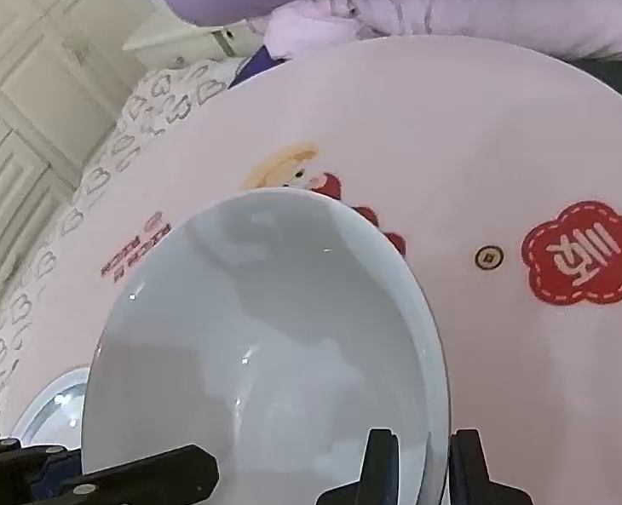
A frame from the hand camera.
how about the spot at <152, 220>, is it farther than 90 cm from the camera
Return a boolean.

False

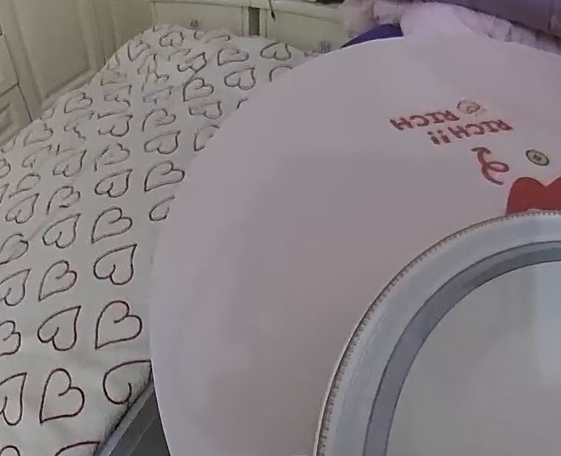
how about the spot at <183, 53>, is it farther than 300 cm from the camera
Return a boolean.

False

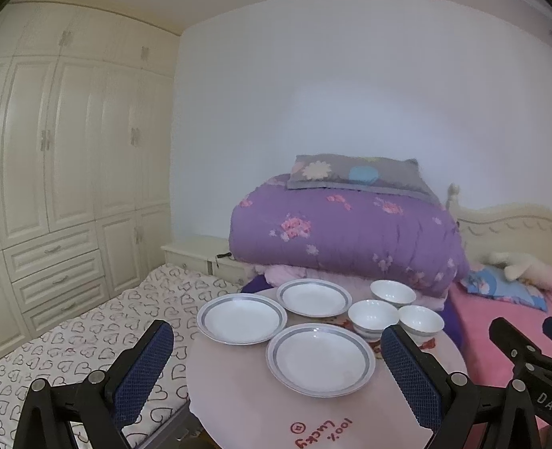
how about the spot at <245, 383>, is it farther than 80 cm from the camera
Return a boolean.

False

